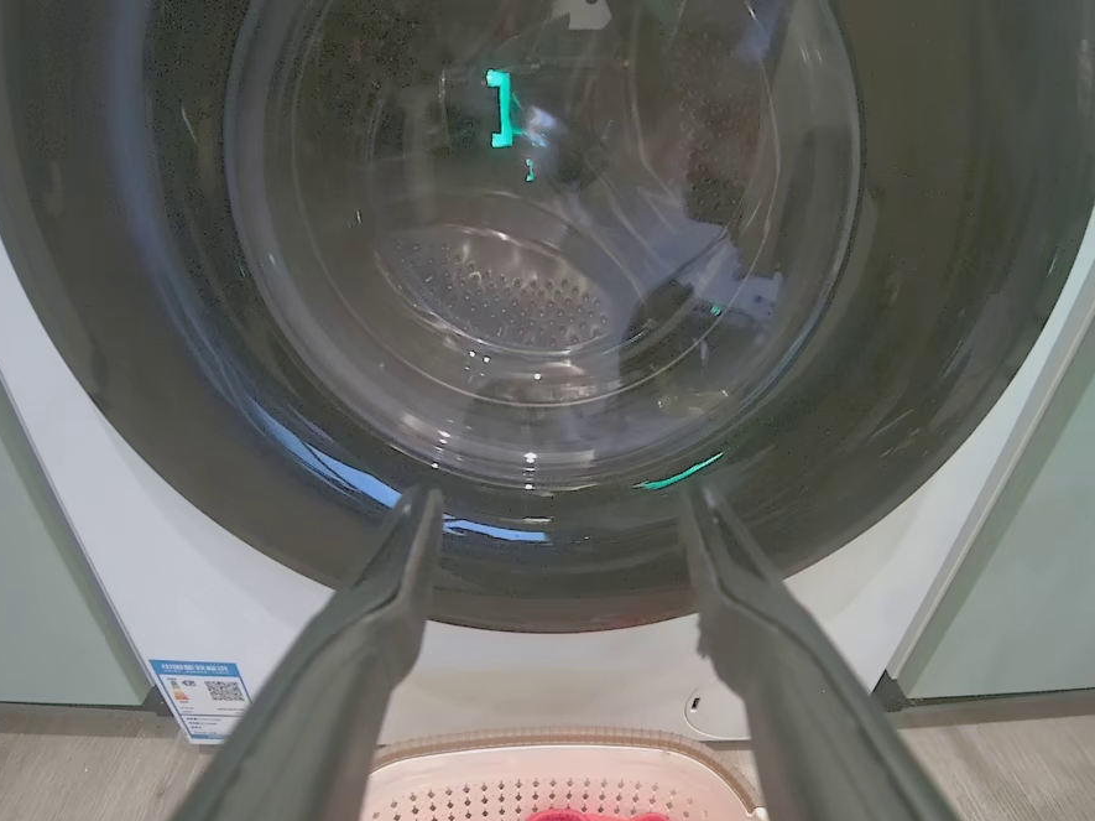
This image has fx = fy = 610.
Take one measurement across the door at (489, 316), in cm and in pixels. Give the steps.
Real size ≈ 48.0 cm
Edge pixels: (40, 316), (1047, 316)
Apparent size = 1047 - 40 = 1007 px
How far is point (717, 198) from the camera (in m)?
0.315
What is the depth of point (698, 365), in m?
0.362
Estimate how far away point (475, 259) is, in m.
0.334
